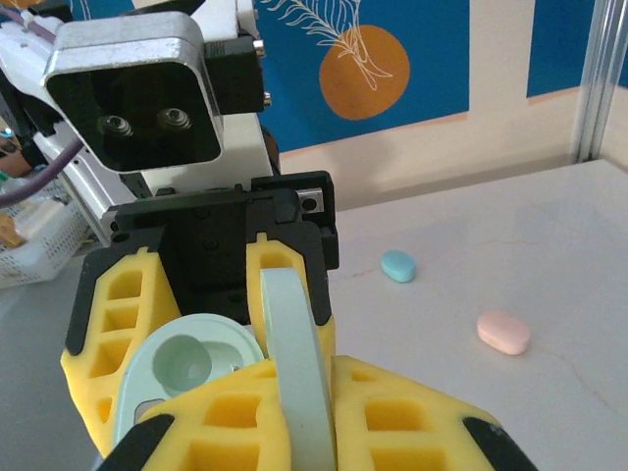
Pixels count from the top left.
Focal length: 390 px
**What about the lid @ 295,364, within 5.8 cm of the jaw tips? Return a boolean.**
True

